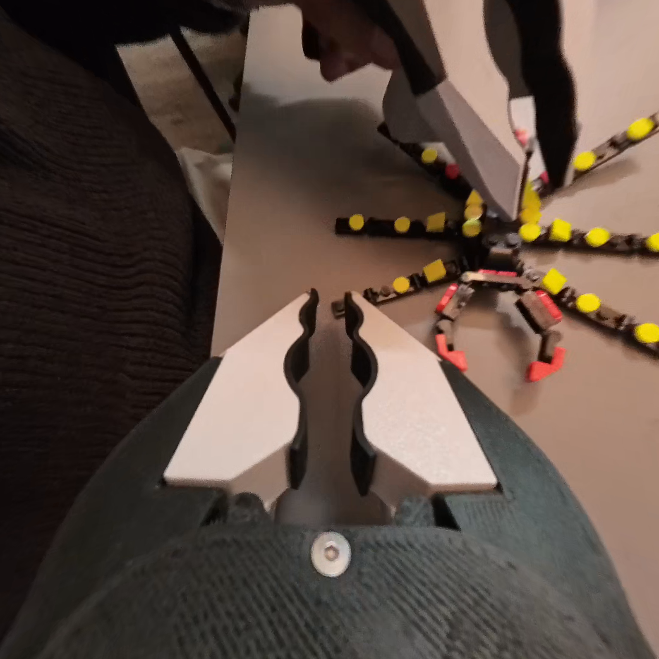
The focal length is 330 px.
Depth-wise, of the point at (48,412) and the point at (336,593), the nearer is the point at (336,593).
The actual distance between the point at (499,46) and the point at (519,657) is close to 184 millimeters.
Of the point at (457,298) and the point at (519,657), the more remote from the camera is the point at (457,298).
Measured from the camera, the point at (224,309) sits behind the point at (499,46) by 56 millimeters.
